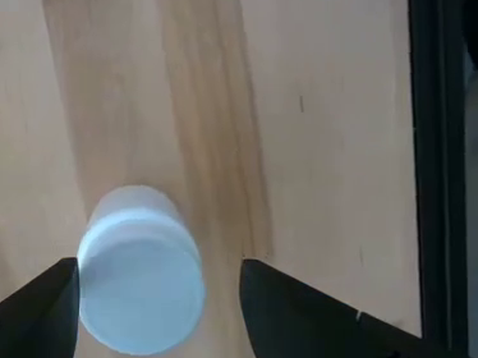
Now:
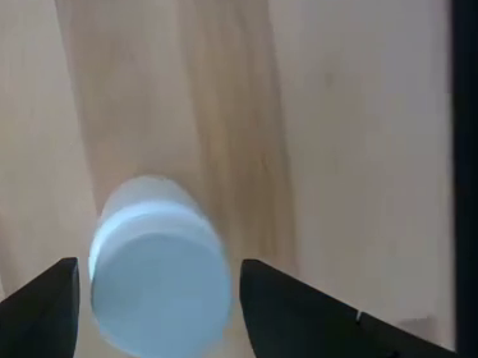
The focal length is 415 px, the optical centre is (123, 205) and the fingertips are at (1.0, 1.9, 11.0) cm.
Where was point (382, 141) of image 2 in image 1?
[350, 149]
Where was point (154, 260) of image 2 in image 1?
[135, 264]
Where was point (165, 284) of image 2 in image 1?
[146, 286]
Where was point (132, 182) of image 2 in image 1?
[118, 190]
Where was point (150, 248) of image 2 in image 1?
[133, 252]
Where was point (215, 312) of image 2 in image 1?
[189, 312]
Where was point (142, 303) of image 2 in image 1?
[125, 304]
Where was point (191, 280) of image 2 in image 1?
[169, 283]
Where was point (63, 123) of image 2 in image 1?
[55, 138]
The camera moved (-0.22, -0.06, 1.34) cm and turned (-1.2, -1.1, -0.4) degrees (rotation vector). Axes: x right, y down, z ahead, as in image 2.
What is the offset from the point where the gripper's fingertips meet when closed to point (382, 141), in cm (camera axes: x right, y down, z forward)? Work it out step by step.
Same point in image 1: (350, 149)
Lens distortion: small, but the shift is too small to rely on once the turn is undone
Depth by eye: about 19.0 cm
Right of the camera: about 12.0 cm
Down from the camera: about -3.0 cm
From the fingertips = (right, down, depth) - fingertips = (12.0, -3.0, 19.0) - (1.0, 1.9, 11.0) = (11.0, -4.9, 8.0) cm
Between the fingers? no
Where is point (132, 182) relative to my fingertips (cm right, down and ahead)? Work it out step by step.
Same point in image 1: (118, 190)
Lens distortion: small
Without the rotation = (118, 190) rotated by (1.2, 1.1, 0.4) degrees = (126, 181)
Shift in x = 126 - 132 = -6 px, too small to triangulate
Depth by eye: about 18.4 cm
Right of the camera = (x - centre x) * depth / focal length = (132 - 123) * 18.4 / 415 = 0.4 cm
Down from the camera = (y - centre y) * depth / focal length = (182 - 205) * 18.4 / 415 = -1.0 cm
From the fingertips = (right, down, depth) - fingertips = (0.4, -1.0, 18.4) - (1.0, 1.9, 11.0) = (-0.6, -2.9, 7.4) cm
Between the fingers? no
